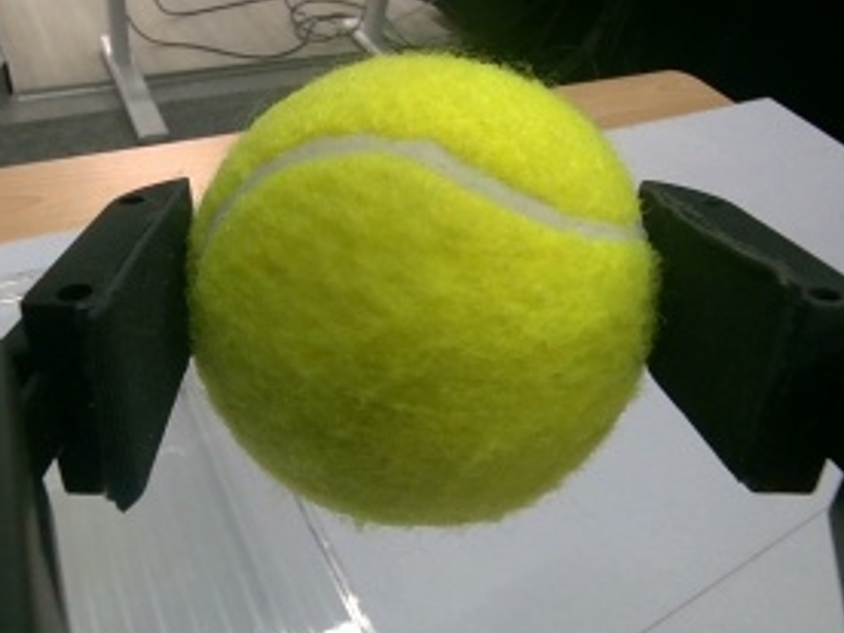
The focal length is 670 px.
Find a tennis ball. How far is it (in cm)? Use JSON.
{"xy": [426, 267], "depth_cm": 8.0}
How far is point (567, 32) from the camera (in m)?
1.777
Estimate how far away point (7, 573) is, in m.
0.049
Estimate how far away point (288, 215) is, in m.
0.084
